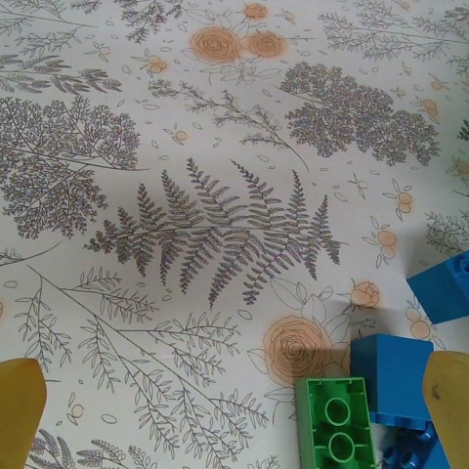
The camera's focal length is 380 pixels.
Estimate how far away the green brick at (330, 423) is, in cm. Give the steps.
Physical size ≈ 3.7 cm
Edges: (297, 426), (371, 421)
Size in the image = √((371 − 297)² + (426 − 421)²) = 74 px
Distance = focal length × physical size / size in the image = 380 × 3.7 / 74 = 19.0 cm
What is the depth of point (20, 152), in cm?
24.5
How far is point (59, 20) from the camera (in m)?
0.292
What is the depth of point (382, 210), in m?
0.263
